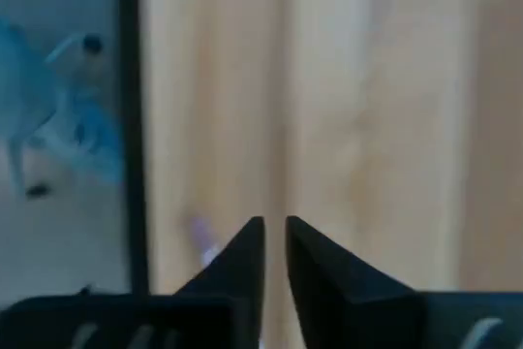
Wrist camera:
**Question:** If the gripper were to line up with the pink stick located at <200, 236>, would it shift left or right?
[A] right
[B] left
**Answer:** B

**Question:** wrist camera vertical offset from the gripper's centerline to the pink stick located at <200, 236>
[A] up 2.0 inches
[B] down 2.0 inches
**Answer:** B

**Question:** how far is the pink stick located at <200, 236> in front of gripper along the direction its pointing
[A] 1.9 inches
[B] 3.1 inches
**Answer:** B

